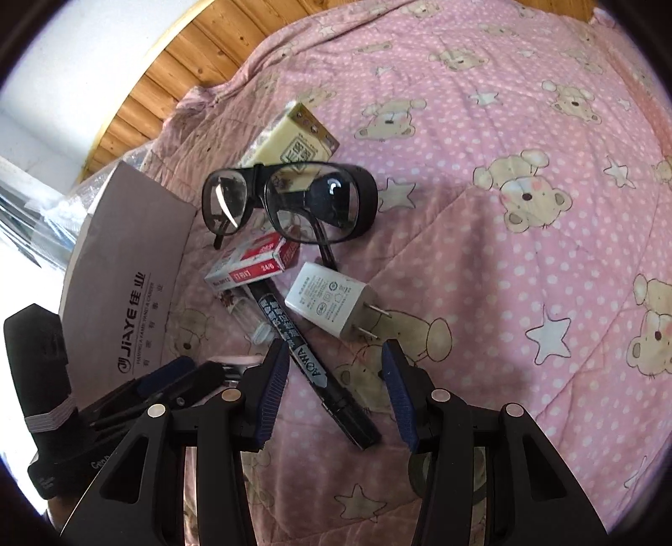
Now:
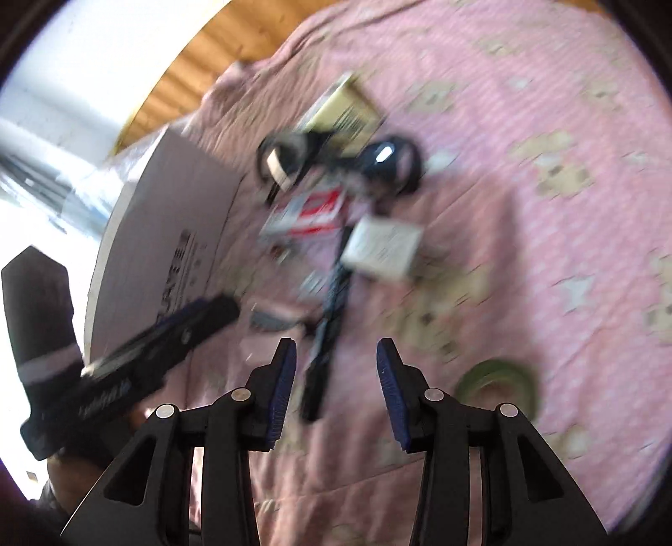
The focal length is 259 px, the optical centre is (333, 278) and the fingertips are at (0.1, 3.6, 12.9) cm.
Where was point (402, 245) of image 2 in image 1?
[347, 299]
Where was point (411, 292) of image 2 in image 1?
[364, 349]
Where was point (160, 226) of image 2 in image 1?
[114, 268]
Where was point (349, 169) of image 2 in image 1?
[297, 207]
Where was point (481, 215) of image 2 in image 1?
[442, 255]
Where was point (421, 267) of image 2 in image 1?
[371, 322]
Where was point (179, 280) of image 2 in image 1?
[137, 324]
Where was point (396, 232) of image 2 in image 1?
[340, 285]
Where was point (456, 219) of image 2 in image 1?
[415, 260]
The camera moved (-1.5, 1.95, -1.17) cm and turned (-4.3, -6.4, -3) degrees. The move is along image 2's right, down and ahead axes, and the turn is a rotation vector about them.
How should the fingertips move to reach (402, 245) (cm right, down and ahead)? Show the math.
In image 1: (347, 299)
Lens distortion: small
With the camera's turn undone = (347, 299) rotated by (4.3, 6.4, 3) degrees = (376, 281)
Disparity in y = 281 - 245 = 36 px
Pixels from centre = 281 - 278 = 3 px
Depth = (focal length * move down - pixels from centre * move ahead) / disparity = (259 * 1.95 - 3 * (-1.17)) / 36 = (505.05 - (-3.51)) / 36 = 508.56 / 36 = 14.1 cm
Right of the camera = (x - centre x) * depth / focal length = (402 - 333) * 14.1 / 259 = 3.8 cm
Down from the camera = (y - centre y) * depth / focal length = (245 - 278) * 14.1 / 259 = -1.8 cm
From the fingertips = (right, down, depth) - fingertips = (3.8, -1.8, 14.1) - (0.1, 3.6, 12.9) = (3.7, -5.4, 1.2) cm
If I closed now, would that point be between the fingertips? no
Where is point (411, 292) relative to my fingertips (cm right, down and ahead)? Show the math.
In image 1: (364, 349)
Lens distortion: small
With the camera's turn undone = (364, 349) rotated by (4.3, 6.4, 3) degrees = (390, 332)
Disparity in y = 332 - 292 = 40 px
Pixels from centre = 332 - 278 = 54 px
Depth = (focal length * move down - pixels from centre * move ahead) / disparity = (259 * 1.95 - 54 * (-1.17)) / 40 = (505.05 - (-63.18)) / 40 = 568.23 / 40 = 14.2 cm
Right of the camera = (x - centre x) * depth / focal length = (411 - 333) * 14.2 / 259 = 4.3 cm
Down from the camera = (y - centre y) * depth / focal length = (292 - 278) * 14.2 / 259 = 0.8 cm
From the fingertips = (right, down, depth) - fingertips = (4.3, 0.8, 14.2) - (0.1, 3.6, 12.9) = (4.2, -2.8, 1.3) cm
If I closed now, would that point be between the fingertips? no
